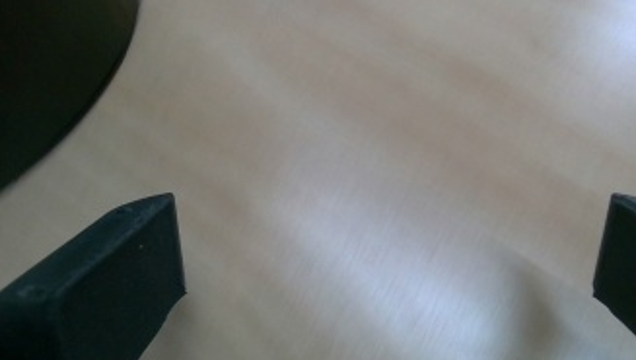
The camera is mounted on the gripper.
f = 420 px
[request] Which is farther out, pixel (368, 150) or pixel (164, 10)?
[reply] pixel (164, 10)
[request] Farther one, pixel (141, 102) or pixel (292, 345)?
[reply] pixel (141, 102)
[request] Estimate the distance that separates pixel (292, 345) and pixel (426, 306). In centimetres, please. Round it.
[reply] approx. 4 cm
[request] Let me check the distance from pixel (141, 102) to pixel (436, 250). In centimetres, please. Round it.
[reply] approx. 11 cm
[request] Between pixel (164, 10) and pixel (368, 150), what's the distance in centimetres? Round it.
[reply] approx. 10 cm
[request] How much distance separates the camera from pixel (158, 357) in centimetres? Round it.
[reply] approx. 11 cm
